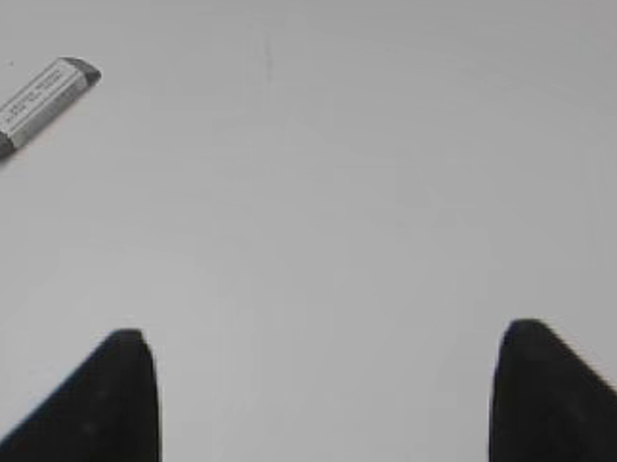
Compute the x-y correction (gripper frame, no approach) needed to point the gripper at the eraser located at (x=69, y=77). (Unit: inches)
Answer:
Shift 4.3 inches left and 1.9 inches down.
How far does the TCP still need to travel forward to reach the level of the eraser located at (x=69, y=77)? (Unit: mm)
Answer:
Around 303 millimeters forward.
